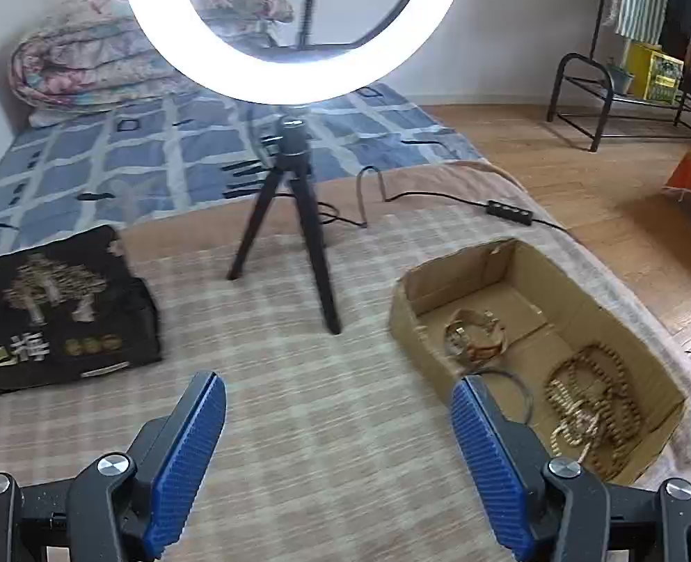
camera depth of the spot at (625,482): 0.240 m.
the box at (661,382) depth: 0.305 m.
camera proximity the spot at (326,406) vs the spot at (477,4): The spot at (326,406).
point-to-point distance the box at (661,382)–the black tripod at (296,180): 0.382 m.
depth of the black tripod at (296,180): 0.365 m.
